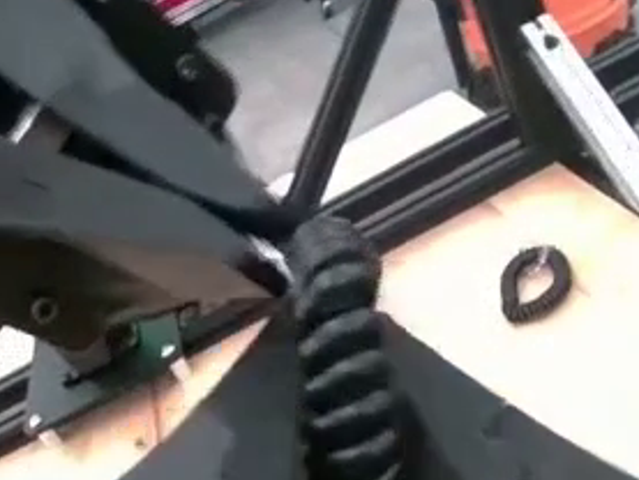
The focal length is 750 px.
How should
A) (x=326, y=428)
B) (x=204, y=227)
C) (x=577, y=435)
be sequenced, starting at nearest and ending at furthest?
(x=326, y=428) → (x=204, y=227) → (x=577, y=435)

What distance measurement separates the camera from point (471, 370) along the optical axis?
16.82 inches

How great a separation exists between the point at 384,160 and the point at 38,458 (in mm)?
360

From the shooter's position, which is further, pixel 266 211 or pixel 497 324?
pixel 497 324

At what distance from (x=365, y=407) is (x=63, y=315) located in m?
0.087

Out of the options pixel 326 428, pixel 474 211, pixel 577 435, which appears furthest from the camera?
pixel 474 211

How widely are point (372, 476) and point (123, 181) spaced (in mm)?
64

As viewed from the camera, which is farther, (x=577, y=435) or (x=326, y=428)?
(x=577, y=435)

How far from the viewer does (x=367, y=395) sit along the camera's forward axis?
8.2cm

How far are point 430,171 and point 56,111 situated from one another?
1.546 ft

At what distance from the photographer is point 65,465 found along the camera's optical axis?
500 millimetres

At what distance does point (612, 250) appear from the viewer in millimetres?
458

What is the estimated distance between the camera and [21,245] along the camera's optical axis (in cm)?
12.5

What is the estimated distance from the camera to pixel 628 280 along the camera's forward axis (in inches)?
17.13

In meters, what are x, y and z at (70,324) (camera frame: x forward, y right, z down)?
(0.149, -0.051, 0.017)

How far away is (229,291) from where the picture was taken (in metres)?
0.121

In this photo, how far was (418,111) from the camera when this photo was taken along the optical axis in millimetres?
695

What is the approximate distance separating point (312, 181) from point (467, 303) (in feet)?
0.428

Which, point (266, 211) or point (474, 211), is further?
point (474, 211)

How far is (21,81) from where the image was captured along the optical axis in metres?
0.125

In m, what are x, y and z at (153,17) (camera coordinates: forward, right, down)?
(0.149, -0.034, -0.045)

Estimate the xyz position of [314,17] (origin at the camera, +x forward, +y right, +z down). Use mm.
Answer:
(3580, -30, -1073)

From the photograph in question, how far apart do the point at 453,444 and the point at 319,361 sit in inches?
0.81
